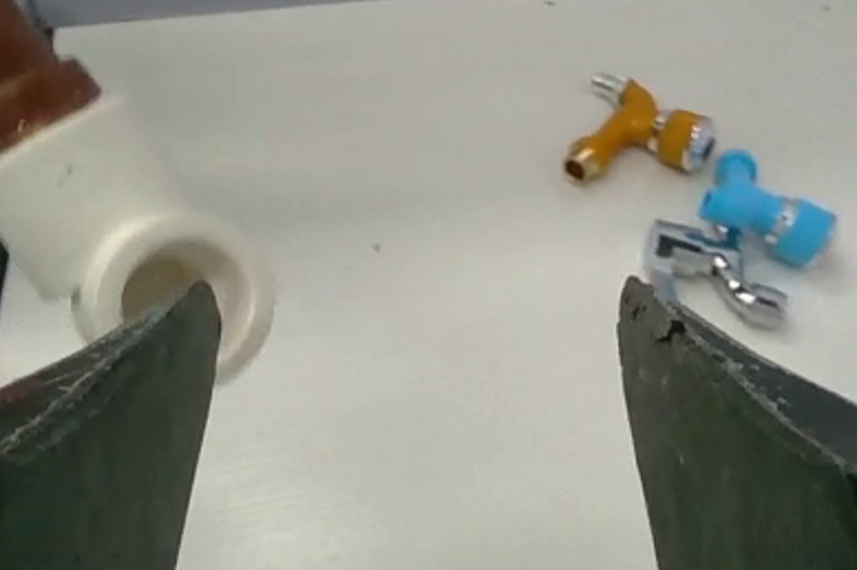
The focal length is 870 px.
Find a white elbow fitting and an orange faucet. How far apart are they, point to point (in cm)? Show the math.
White elbow fitting: at (85, 204), depth ≈ 16.8 cm
Orange faucet: at (679, 138), depth ≈ 57.3 cm
Offset in the image plane ≈ 23.0 cm
Depth offset = 57.3 − 16.8 = 40.5 cm
Straight-line distance = √(offset in the image plane² + depth offset²) = √(23.0² + 40.5²) = 46.6 cm
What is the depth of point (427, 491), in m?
0.416
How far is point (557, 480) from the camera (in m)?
0.422
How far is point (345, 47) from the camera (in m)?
0.695
